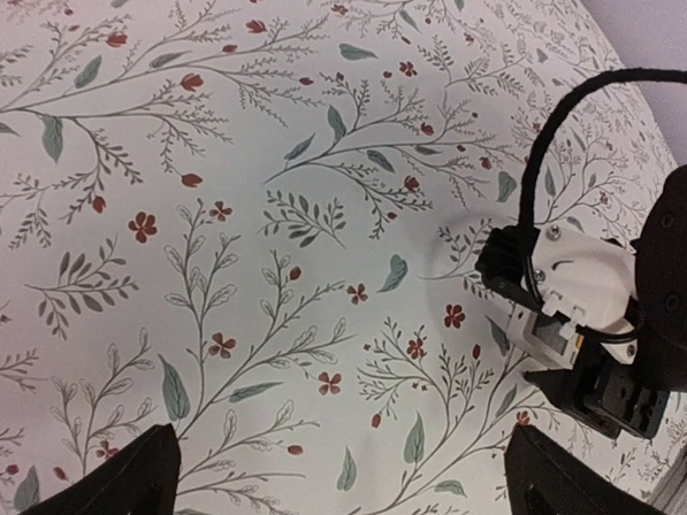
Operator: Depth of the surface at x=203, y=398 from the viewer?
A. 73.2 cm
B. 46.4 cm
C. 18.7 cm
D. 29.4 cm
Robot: C.
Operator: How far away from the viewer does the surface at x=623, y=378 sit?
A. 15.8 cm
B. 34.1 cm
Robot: A.
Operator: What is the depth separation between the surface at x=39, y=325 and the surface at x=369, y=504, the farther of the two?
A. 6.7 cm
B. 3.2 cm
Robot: B.
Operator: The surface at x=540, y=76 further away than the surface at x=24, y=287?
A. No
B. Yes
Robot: B.
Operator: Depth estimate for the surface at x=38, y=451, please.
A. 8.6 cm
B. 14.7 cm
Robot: B.
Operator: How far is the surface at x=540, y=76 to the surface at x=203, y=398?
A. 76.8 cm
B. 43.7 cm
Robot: B.
